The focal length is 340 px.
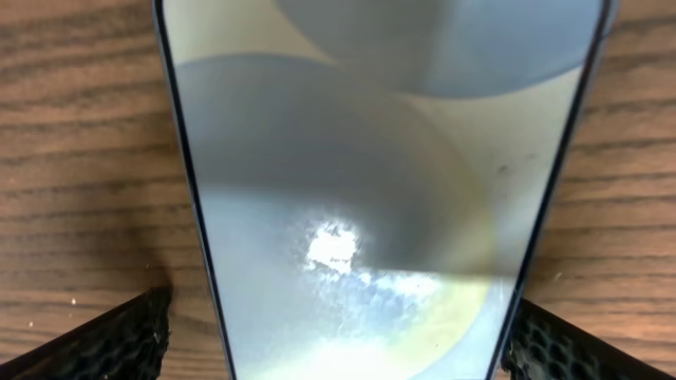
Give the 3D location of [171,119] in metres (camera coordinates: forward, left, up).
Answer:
(0.074, 0.036, 0.015)

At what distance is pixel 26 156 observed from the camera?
0.080 m

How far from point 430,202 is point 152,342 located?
8.0 centimetres

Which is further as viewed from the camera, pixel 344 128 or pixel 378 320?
pixel 378 320

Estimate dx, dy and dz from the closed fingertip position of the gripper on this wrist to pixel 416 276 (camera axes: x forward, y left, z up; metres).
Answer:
(-0.007, -0.021, 0.012)

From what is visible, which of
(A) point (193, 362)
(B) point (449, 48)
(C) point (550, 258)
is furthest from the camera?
(A) point (193, 362)

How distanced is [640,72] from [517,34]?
2.6 centimetres

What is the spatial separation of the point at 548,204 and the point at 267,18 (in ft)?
0.238

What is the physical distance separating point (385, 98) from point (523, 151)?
0.104ft

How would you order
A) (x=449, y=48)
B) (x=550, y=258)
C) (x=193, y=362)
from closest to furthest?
(x=449, y=48) < (x=550, y=258) < (x=193, y=362)

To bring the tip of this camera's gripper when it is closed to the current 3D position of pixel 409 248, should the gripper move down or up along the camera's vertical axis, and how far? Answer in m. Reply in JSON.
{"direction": "up", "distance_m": 0.020}

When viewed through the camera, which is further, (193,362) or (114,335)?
(193,362)

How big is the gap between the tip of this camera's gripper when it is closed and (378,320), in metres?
0.012

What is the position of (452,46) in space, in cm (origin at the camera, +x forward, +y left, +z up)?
(6.4, -2.1, 2.7)

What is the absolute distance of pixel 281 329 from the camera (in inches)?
3.89

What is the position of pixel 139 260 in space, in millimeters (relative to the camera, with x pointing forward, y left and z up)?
(92, 54, -19)

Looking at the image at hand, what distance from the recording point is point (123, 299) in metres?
0.099

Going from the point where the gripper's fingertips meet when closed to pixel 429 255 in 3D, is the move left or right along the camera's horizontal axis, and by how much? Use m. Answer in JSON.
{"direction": "right", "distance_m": 0.023}

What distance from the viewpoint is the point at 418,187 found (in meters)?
0.077

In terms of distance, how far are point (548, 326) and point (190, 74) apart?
9.3cm

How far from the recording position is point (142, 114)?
0.243 feet

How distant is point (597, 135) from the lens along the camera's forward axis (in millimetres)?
71

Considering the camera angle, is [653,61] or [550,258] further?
[550,258]

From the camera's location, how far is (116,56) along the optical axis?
0.069m

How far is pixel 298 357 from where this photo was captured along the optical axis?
0.104 m

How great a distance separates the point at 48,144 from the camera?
7.8 cm

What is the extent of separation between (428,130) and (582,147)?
3.4cm
